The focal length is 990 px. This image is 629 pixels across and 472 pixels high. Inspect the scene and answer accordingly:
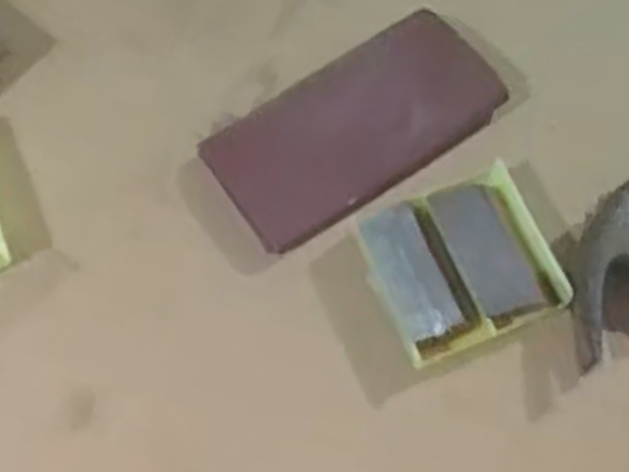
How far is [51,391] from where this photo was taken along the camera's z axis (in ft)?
1.230

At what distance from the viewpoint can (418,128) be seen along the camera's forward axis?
394 mm

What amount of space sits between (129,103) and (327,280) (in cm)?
11.7

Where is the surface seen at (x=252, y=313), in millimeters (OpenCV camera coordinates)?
(-24, 30, 382)

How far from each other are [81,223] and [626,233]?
21.2cm

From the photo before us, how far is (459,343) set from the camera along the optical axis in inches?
14.52

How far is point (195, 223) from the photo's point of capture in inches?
15.55

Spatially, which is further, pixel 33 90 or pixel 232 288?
pixel 33 90

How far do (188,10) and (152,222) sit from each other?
10.3cm

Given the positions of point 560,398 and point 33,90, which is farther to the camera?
point 33,90

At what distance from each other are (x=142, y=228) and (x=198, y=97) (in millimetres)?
63

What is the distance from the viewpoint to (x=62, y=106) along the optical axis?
16.56 inches

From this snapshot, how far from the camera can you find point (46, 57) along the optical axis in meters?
0.430

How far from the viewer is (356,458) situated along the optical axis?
36.2 centimetres

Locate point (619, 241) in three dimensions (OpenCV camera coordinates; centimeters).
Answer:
(11.3, 0.2, 36.5)

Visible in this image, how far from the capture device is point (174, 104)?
0.418 metres

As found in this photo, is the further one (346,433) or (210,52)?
(210,52)

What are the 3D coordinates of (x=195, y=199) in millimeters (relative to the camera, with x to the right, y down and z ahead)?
(-48, -15, 399)

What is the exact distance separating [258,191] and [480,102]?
3.80 inches

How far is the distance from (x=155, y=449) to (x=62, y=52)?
17.9 cm

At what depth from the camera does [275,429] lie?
1.204 ft
